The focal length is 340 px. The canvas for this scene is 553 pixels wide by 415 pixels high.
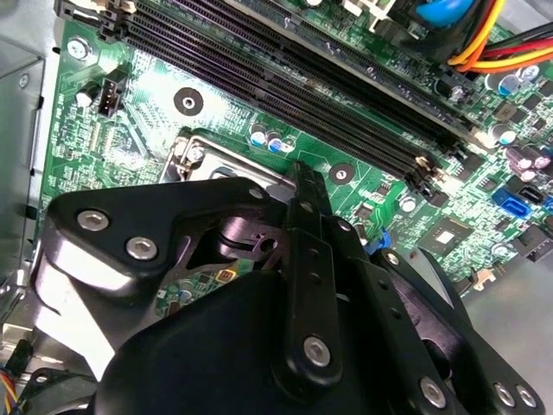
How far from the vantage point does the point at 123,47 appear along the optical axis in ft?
0.418

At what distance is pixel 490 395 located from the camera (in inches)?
3.04

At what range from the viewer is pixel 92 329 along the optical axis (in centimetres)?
6.5

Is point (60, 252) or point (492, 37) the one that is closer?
point (60, 252)

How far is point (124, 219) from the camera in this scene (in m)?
0.076

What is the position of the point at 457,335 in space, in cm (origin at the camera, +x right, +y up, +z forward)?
(5.1, -3.6, 9.5)

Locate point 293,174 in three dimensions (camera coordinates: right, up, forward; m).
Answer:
(0.008, 0.014, 0.149)

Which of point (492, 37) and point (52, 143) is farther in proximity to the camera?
point (52, 143)

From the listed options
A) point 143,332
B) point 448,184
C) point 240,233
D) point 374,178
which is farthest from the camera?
point 374,178

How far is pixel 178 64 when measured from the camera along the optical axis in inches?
4.99

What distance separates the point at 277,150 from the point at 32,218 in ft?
0.467

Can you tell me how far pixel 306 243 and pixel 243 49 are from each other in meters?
0.078

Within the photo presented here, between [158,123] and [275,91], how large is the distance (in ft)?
0.170

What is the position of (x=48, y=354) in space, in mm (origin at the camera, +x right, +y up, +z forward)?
(-122, -80, 182)

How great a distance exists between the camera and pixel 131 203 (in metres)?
0.082

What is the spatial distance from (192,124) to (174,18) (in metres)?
0.041

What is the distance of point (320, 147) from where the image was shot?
0.505 feet

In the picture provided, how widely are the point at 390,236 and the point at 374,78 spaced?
0.314ft

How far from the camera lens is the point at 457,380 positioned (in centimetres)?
8.9

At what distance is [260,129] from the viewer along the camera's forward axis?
0.484 ft

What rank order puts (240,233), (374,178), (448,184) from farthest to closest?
(374,178) → (448,184) → (240,233)

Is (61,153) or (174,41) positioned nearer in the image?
(174,41)

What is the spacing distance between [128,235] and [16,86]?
0.099 m
